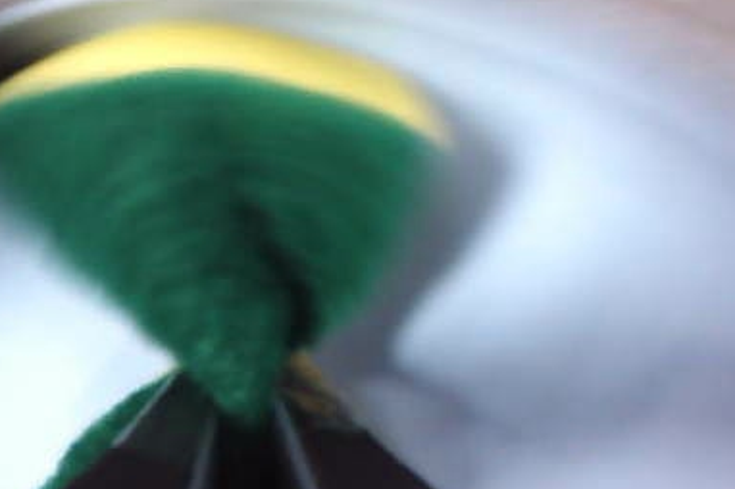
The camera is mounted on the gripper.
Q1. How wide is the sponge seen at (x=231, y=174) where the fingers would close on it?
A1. 66 millimetres

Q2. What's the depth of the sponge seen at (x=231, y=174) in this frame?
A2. 136 millimetres

